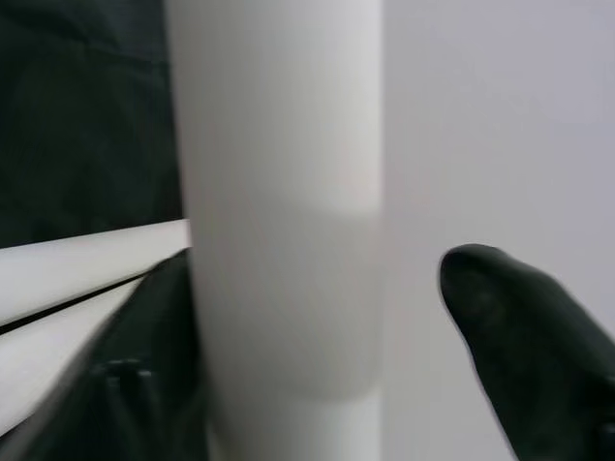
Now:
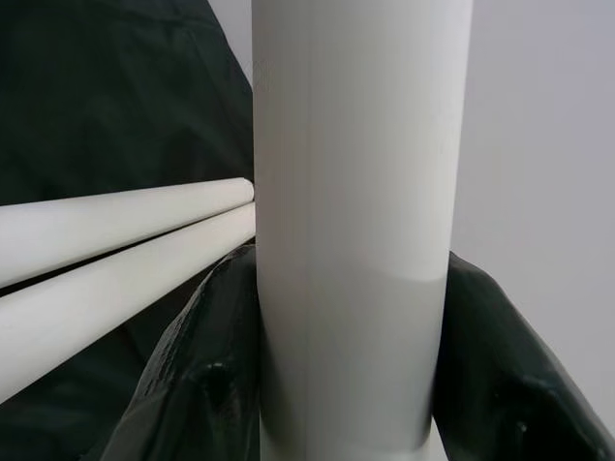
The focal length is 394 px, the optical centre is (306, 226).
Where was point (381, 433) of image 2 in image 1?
out of view
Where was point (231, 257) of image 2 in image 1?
on the gripper
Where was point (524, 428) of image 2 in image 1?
on the gripper
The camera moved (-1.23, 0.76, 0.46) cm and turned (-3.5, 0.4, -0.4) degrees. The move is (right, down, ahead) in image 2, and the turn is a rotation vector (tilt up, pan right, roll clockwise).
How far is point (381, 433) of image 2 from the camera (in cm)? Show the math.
Match in image 1: out of view, so can't triangulate
Depth by eye ≈ 6.8 cm
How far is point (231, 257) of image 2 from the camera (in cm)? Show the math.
Match in image 1: it moves with the camera, so can't triangulate
Depth by eye ≈ 8.0 cm
